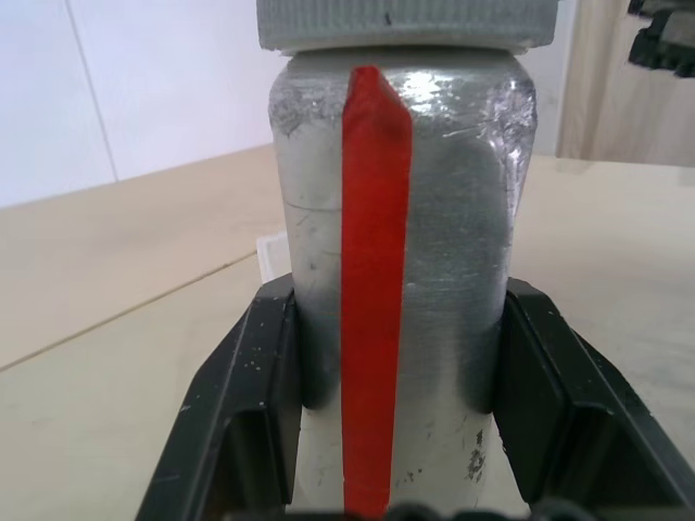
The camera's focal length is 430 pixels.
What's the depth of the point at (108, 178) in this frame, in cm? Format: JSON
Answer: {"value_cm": 67.7}
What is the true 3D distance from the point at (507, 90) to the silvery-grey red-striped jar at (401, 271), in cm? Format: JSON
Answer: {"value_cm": 3.1}
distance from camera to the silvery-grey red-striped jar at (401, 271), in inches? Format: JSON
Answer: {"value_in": 2.5}
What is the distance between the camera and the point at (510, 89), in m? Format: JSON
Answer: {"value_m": 0.063}
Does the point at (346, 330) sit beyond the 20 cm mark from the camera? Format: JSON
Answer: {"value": false}
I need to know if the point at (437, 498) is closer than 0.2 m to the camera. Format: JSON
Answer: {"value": true}
